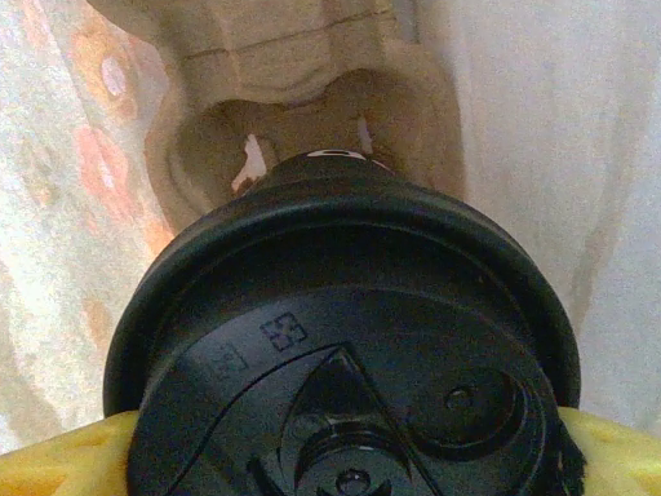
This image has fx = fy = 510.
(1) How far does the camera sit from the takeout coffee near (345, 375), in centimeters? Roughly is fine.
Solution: Estimated at 8 centimeters.
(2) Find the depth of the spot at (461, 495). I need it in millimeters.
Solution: Looks like 90 millimeters.
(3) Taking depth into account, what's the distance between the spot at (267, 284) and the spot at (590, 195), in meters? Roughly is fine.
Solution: The distance is about 0.19 meters.
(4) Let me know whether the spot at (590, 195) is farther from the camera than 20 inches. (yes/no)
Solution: No.
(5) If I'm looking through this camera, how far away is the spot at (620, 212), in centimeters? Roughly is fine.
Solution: About 22 centimeters.
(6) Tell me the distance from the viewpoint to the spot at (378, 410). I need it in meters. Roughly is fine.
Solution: About 0.08 meters from the camera.
